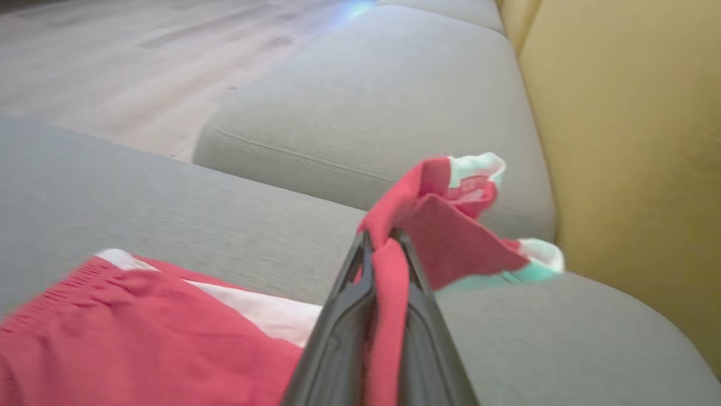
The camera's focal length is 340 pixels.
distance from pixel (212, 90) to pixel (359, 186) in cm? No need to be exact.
~111 centimeters

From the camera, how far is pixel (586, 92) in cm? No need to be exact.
~56 centimeters

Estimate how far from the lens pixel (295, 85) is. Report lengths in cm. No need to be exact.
~59 centimeters

